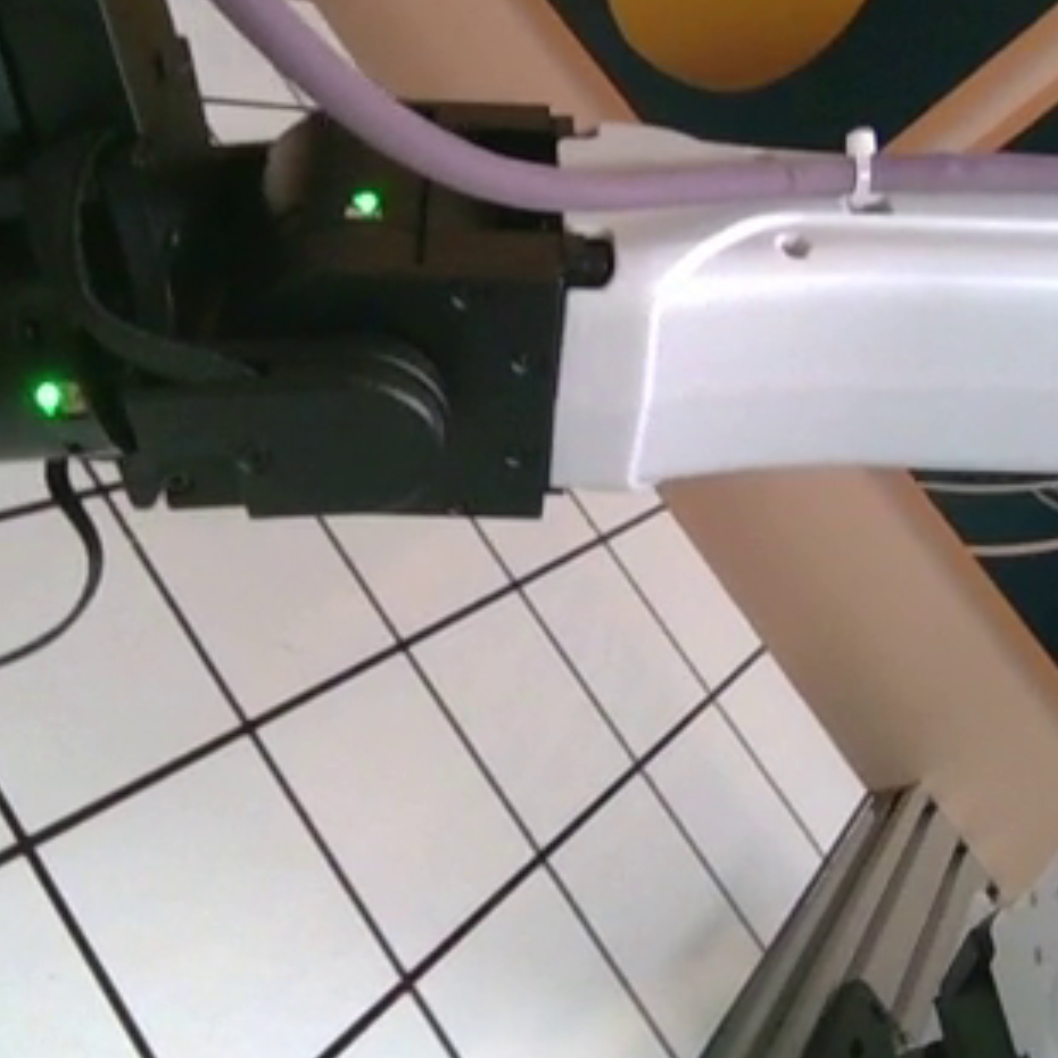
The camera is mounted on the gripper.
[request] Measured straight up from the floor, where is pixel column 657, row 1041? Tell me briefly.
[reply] Relative to the floor, the height of pixel column 657, row 1041 is 0.0 in.
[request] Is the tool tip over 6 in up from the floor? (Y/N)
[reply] Y
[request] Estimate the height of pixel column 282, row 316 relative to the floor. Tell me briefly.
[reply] Pixel column 282, row 316 is 8.3 in above the floor.
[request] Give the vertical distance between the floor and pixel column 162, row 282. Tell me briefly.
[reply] Measured up from the floor, pixel column 162, row 282 is at 7.9 in.
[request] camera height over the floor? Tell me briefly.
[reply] The lens's height over the floor is 13.2 in.
